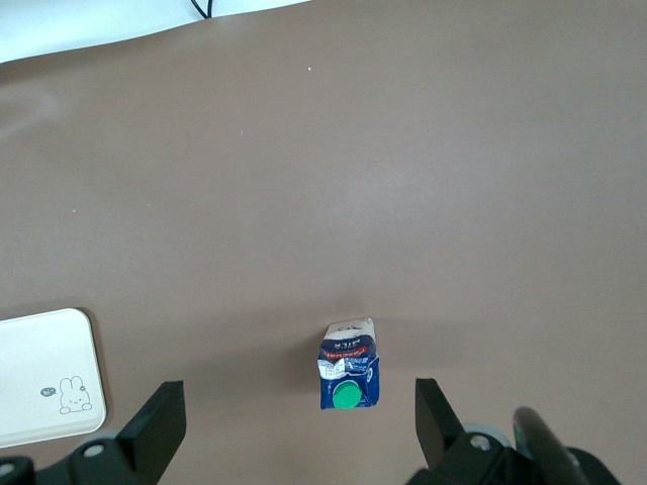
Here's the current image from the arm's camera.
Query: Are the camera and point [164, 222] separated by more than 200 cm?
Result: No
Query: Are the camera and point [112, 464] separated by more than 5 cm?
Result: Yes
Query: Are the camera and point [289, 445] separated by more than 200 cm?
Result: No
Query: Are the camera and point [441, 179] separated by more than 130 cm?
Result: No
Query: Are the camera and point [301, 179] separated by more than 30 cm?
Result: Yes
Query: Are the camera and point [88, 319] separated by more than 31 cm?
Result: Yes
